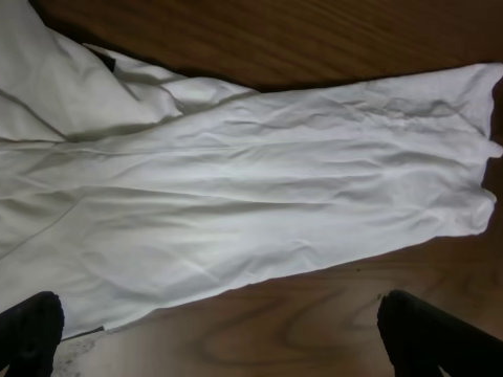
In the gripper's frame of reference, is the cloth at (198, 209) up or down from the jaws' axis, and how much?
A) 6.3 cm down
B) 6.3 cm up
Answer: A
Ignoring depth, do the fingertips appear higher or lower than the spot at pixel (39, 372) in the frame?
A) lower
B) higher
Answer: B
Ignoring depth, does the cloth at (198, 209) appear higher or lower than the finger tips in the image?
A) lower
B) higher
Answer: B
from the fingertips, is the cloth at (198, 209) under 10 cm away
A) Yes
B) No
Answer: B
